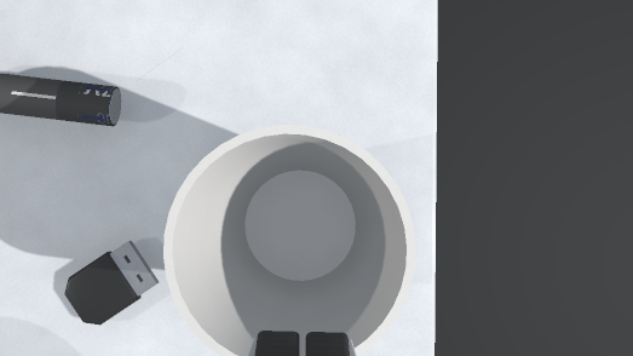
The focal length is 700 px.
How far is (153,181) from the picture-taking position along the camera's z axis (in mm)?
332

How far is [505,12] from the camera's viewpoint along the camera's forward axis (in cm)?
100.2

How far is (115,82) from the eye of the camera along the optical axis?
33.1 cm

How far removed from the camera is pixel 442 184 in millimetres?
1007

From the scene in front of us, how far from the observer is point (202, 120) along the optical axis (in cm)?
33.1

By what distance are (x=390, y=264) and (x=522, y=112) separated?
2.659 ft

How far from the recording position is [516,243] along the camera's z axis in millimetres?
1007

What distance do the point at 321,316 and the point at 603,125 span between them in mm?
843

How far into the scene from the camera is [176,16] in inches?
13.01

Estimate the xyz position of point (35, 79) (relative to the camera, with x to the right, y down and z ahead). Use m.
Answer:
(-0.127, -0.045, 0.318)

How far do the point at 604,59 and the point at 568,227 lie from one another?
241mm

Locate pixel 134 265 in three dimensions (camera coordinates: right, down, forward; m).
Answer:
(-0.084, 0.041, 0.325)

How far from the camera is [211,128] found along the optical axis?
33.1 centimetres
